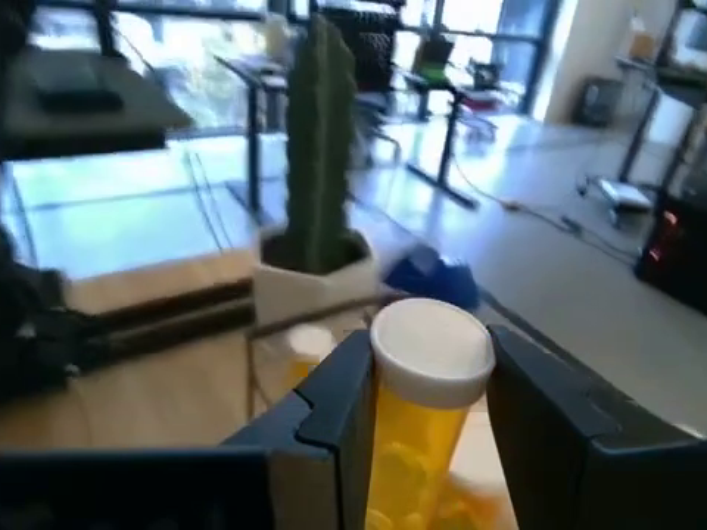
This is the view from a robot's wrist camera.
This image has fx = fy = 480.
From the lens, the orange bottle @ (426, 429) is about 3.6 in away.
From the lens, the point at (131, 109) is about 33.6 in away.
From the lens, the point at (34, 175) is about 114.7 in away.
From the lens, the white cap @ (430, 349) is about 3.6 in away.
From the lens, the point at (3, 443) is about 17.7 in away.
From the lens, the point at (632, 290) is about 94.7 in away.
